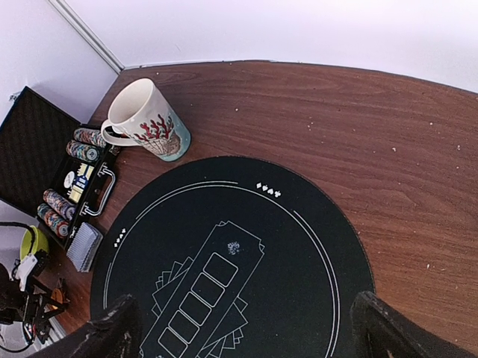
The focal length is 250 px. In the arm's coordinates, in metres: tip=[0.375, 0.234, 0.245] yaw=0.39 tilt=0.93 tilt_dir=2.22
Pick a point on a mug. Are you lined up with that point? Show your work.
Mug: pixel (140, 113)
Spot straight below the gripper: (306, 300)
Gap right in the image ≈ -0.191 m
Gap up in the image ≈ 0.246 m
Image right, in the arm's axes = (cos(yaw), sin(yaw)) = (cos(0.39), sin(0.39)) = (0.925, 0.380)
Image up, in the arm's axes = (-sin(yaw), cos(yaw)) = (-0.380, 0.925)
Move = gap right * image right + gap up * image up = -0.191 * (0.925, 0.380) + 0.246 * (-0.380, 0.925) = (-0.270, 0.155) m
New position = tip + move = (0.375, 0.234) + (-0.270, 0.155) = (0.105, 0.389) m
Distance to move = sqrt((-0.270)^2 + 0.155^2) = 0.311 m
Lined up (within 0.02 m)? 0.311 >= 0.02, so no
